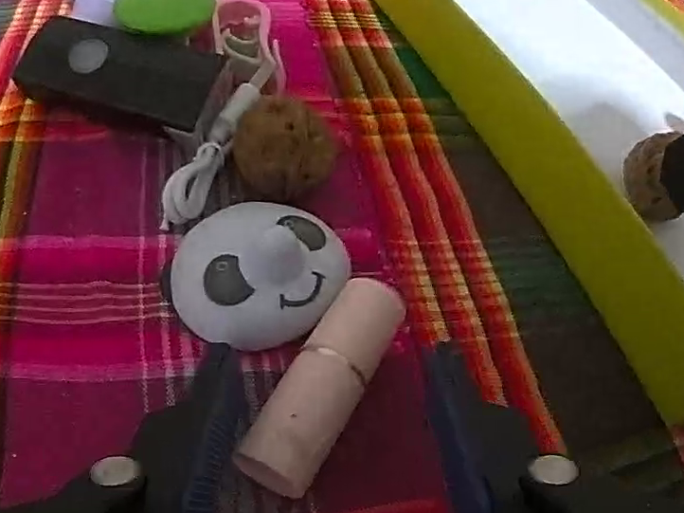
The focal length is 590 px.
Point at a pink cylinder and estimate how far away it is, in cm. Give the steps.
Position in the image: (321, 389)
Endpoints: (291, 364), (357, 406)
Size in pixels = sqrt((357 - 291)**2 + (406 - 364)**2) = 78 px
True size ~ 1.6 cm
Distance = focal length * true size / size in pixels = 590 * 1.6 / 78 = 12.1 cm
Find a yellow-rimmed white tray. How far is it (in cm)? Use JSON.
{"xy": [531, 124], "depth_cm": 16.9}
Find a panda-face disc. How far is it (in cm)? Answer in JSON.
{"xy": [261, 275], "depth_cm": 13.2}
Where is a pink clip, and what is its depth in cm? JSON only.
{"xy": [243, 37], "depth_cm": 20.0}
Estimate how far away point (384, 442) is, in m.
0.122
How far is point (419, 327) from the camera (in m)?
0.144
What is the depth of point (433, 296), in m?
0.152
